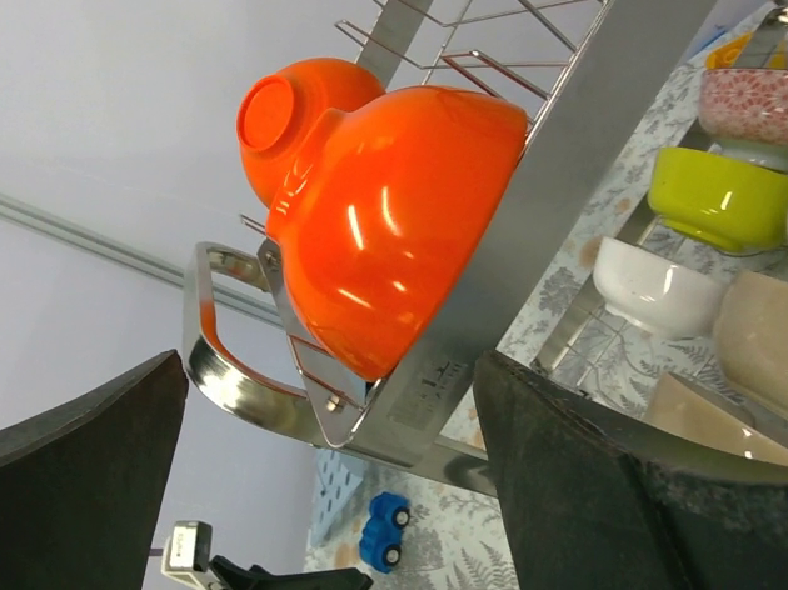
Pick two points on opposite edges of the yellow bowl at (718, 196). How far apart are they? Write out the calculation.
Real size: about 6.1 cm
Opposite edges: (709, 244), (731, 159)
Apparent size = sqrt((731 - 709)^2 + (244 - 159)^2) = 88 px
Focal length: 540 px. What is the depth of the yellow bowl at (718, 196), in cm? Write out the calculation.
Depth = focal length * real size / apparent size = 540 * 6.1 / 88 = 37.4 cm
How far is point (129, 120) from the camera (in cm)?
75.2
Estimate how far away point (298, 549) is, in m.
0.95
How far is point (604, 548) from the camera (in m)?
0.08
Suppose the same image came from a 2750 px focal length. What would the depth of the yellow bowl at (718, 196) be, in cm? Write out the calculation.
Depth = focal length * real size / apparent size = 2750 * 6.1 / 88 = 190.6 cm
